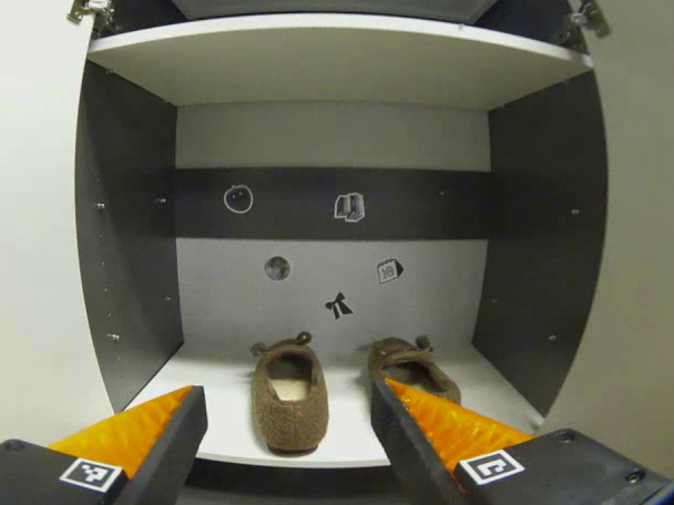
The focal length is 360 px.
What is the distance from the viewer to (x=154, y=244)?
1.424ft

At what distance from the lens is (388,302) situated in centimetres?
55.9

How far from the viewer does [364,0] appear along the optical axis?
0.404 metres

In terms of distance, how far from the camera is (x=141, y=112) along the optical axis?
35.8 centimetres

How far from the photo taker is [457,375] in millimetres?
473

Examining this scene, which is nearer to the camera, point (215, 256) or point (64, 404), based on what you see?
point (64, 404)

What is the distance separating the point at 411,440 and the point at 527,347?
37.7cm

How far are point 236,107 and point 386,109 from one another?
0.229 m

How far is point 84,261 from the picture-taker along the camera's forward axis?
271 mm

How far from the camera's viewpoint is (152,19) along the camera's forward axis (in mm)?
311

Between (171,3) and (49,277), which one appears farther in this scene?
(171,3)

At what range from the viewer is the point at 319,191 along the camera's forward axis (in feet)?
1.688

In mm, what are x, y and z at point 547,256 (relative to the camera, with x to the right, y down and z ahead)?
(255, 11, 375)

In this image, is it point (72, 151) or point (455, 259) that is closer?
point (72, 151)

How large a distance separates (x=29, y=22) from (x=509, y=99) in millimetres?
544

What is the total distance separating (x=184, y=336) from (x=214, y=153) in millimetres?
348

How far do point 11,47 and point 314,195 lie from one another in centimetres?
44.0

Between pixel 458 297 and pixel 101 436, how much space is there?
1.820 feet

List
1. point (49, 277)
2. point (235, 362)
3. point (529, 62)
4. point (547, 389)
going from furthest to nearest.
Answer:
point (235, 362)
point (547, 389)
point (529, 62)
point (49, 277)

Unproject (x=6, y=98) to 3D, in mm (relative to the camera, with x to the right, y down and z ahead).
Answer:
(-209, -109, 130)

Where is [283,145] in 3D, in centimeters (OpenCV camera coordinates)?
(-7.7, -17.9, 49.6)

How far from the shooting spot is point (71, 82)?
0.195 m

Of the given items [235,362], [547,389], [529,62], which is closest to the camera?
[529,62]
